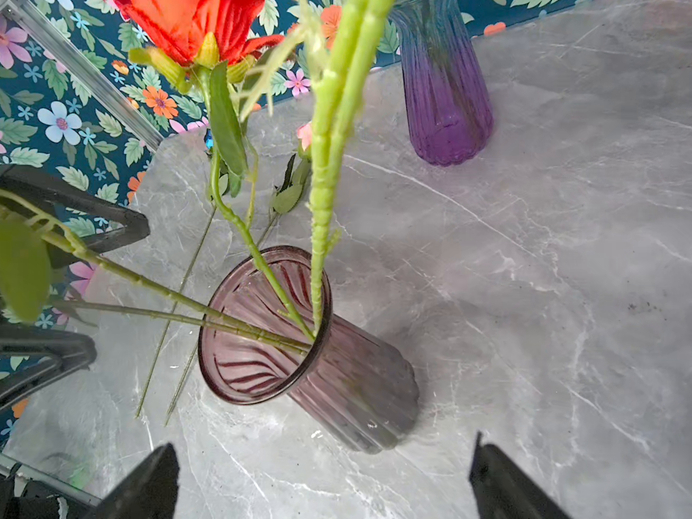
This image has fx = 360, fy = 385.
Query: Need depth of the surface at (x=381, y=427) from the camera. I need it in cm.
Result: Looks like 30 centimeters.
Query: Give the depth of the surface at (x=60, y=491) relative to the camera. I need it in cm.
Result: It's about 49 centimeters away.
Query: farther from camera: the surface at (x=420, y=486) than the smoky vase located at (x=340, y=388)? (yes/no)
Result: yes
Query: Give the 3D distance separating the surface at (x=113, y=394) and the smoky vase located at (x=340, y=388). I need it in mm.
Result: My estimate is 487 millimeters.
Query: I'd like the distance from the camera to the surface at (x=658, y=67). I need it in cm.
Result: 44 centimeters or so.
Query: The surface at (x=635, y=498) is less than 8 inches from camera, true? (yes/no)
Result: no
